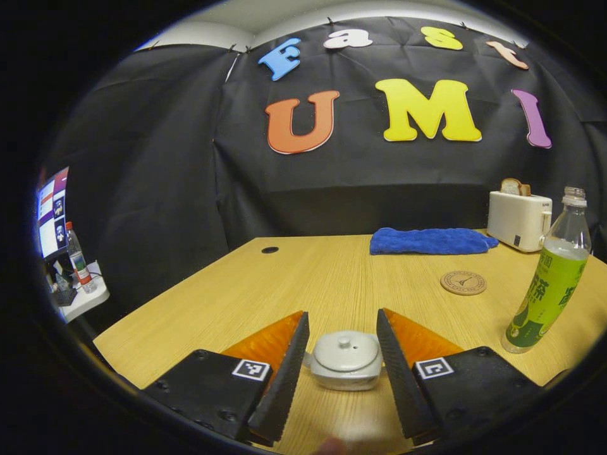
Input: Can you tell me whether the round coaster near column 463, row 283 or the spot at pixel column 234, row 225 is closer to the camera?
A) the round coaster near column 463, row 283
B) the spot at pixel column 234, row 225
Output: A)
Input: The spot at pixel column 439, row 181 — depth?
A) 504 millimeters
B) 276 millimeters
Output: A)
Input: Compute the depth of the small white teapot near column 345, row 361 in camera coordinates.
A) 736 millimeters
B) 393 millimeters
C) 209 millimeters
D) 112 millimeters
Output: D)
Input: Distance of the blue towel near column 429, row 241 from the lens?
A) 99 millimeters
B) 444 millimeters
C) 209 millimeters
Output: B)
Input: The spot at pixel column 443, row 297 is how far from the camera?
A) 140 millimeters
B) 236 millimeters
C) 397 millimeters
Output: B)
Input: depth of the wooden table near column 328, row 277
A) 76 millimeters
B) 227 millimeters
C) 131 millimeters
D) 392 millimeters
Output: D)
